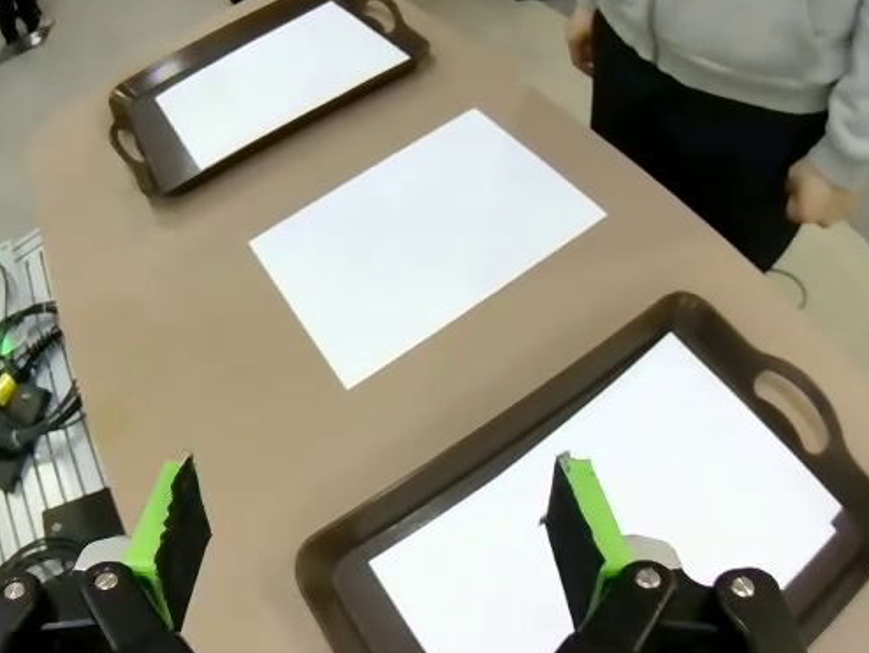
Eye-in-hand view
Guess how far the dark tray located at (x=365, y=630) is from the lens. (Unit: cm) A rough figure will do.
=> 41
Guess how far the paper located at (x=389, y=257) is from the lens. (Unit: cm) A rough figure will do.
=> 60
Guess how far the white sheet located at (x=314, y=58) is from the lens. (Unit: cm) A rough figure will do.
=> 81
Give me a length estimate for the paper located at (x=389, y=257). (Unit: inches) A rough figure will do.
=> 12
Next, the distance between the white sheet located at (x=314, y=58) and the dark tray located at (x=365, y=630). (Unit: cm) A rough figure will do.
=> 68
